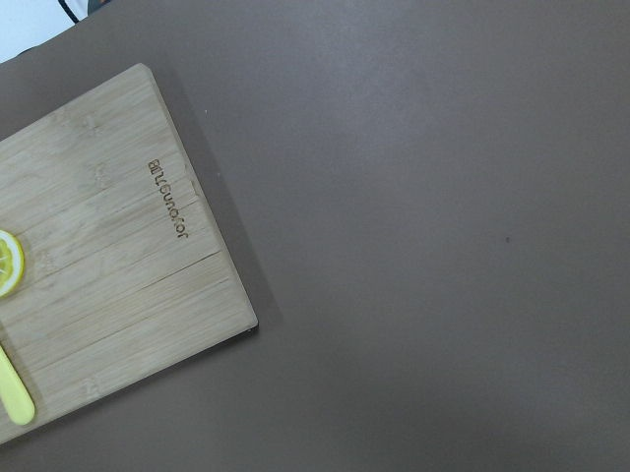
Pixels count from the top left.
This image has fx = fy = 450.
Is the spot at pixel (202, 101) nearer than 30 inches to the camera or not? yep
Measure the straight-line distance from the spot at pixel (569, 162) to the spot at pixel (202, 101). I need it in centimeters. They're about 29.4 centimeters apart.
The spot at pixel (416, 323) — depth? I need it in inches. 13.5 inches or so.
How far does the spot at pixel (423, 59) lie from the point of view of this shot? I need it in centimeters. About 35.9 centimeters from the camera.
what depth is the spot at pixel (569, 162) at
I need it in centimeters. 33.4 centimeters from the camera.
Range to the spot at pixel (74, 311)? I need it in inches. Approximately 14.7 inches.
